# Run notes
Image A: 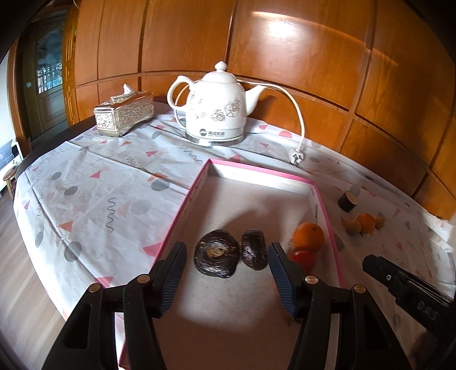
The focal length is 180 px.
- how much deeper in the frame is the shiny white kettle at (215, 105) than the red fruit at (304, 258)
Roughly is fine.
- By about 16 cm.
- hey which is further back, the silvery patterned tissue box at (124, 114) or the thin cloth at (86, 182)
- The silvery patterned tissue box sits farther back.
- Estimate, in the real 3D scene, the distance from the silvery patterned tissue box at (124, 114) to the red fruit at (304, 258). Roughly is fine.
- About 51 cm apart.
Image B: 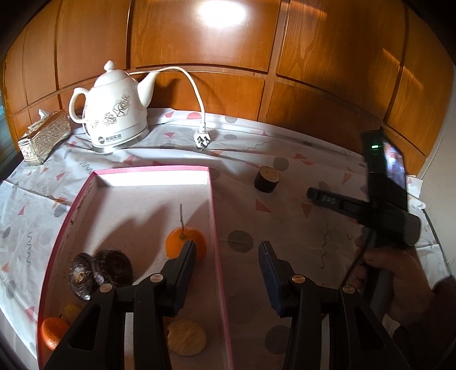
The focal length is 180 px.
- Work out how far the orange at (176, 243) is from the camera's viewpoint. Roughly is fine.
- Somewhere near 15 cm.
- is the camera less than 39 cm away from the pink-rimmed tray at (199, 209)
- yes
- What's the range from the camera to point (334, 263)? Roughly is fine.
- Its depth is about 19 cm.
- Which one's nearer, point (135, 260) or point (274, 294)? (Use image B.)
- Point (274, 294), by the look of it.
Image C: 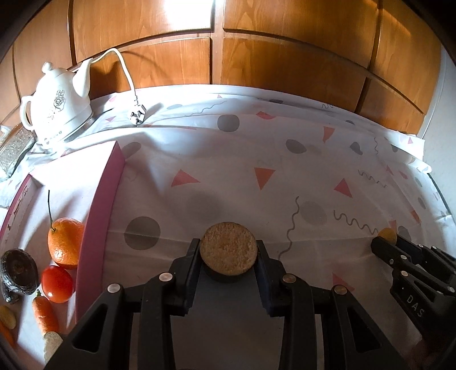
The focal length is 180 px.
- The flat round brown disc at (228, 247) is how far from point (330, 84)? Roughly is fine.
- Around 44 cm.
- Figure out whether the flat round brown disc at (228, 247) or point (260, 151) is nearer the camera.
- It looks like the flat round brown disc at (228, 247) is nearer.
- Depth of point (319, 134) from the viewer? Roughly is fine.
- Roughly 23 cm.
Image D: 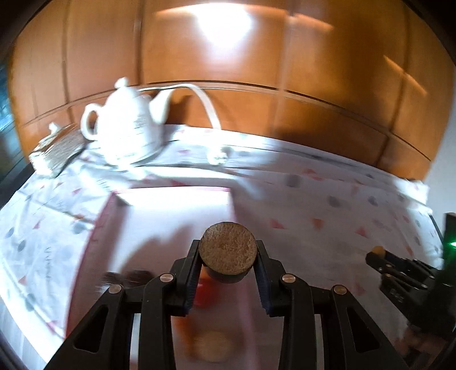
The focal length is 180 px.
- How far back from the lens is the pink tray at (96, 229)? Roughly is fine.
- I'd say 19 cm.
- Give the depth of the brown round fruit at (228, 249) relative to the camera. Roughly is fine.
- It's about 10 cm away.
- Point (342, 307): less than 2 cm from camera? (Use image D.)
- no
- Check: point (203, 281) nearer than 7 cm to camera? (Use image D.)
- no
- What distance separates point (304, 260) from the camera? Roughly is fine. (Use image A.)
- It's about 17 cm away.
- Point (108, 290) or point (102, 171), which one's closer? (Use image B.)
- It's point (108, 290).
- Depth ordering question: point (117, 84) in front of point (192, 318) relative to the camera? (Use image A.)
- no
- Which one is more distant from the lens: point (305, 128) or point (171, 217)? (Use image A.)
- The farther one is point (305, 128).
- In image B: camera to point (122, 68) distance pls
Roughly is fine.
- Somewhere near 32 cm.
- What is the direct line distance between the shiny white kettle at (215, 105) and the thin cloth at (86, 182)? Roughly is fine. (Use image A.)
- About 30 cm.
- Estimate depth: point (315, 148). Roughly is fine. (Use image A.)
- 42 cm from the camera.
